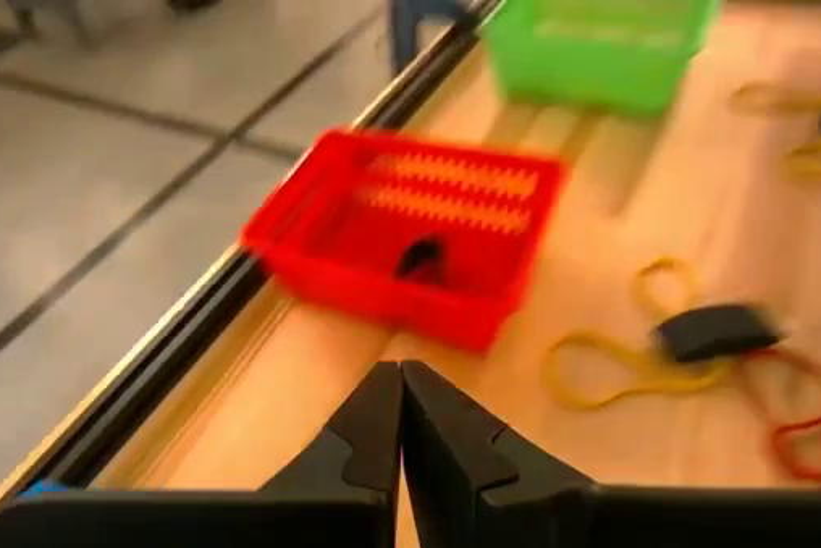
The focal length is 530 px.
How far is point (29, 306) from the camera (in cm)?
165.0
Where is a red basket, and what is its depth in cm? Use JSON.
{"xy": [382, 193], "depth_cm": 34.8}
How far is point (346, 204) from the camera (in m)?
0.359
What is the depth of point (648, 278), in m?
0.293
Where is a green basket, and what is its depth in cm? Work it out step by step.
Pixel: (584, 50)
Opposite edges: (492, 57), (690, 57)
Size in the image = 690 - 492 = 198 px
True size: about 13.5 cm
Distance = focal length * true size / size in the image = 530 * 13.5 / 198 = 36.1 cm
